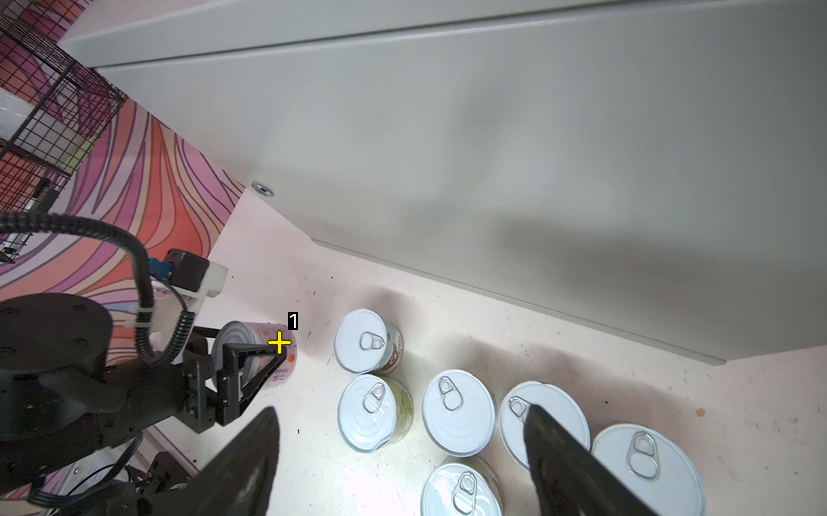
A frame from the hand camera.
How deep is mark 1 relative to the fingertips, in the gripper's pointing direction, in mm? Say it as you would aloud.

two hundred two millimetres

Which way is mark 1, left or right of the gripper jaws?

left

